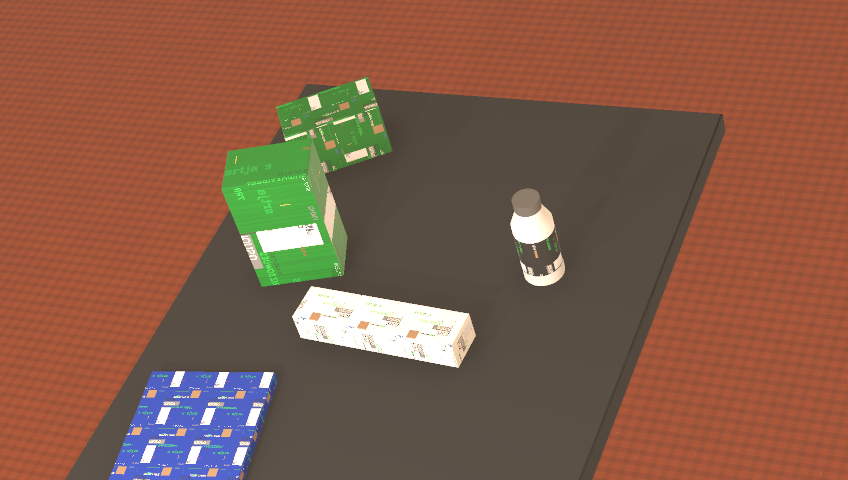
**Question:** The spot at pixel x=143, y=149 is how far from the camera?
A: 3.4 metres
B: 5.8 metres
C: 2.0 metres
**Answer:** A

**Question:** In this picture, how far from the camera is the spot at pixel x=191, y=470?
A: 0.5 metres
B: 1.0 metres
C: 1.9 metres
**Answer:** C

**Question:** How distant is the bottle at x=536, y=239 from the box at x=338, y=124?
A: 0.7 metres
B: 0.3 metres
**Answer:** B

